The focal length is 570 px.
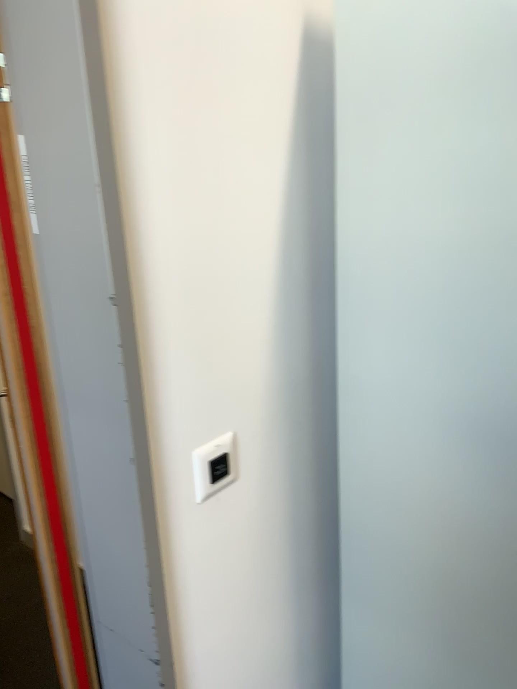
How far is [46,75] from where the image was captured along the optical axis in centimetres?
69

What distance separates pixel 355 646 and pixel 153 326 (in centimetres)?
86

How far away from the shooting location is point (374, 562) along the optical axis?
112cm

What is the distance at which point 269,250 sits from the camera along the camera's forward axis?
97 centimetres

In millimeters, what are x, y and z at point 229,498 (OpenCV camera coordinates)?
(-48, 274, 975)

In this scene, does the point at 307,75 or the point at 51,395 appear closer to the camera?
the point at 51,395

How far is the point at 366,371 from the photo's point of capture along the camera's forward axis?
3.37 ft

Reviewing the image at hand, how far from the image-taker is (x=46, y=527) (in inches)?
40.5

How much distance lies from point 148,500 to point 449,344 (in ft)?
1.69

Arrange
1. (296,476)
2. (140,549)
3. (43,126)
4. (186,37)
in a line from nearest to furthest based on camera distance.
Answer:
(43,126) < (186,37) < (140,549) < (296,476)

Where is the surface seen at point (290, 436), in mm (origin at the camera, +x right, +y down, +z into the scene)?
(64, 188, 1090)

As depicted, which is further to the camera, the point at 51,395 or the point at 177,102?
the point at 51,395

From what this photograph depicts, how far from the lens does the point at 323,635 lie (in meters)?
1.30

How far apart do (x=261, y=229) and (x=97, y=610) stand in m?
0.70

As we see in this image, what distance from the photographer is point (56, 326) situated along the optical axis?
0.82m

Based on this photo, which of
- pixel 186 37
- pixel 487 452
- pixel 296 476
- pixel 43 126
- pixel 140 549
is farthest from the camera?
pixel 296 476

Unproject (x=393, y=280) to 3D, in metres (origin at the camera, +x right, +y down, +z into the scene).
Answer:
(0.22, -0.09, 0.95)

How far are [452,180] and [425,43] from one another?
199 mm

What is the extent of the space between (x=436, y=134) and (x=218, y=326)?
430 mm

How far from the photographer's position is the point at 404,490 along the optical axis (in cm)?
103

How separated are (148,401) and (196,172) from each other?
0.33 meters

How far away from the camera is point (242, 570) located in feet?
3.40

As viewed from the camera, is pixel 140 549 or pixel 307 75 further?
pixel 307 75
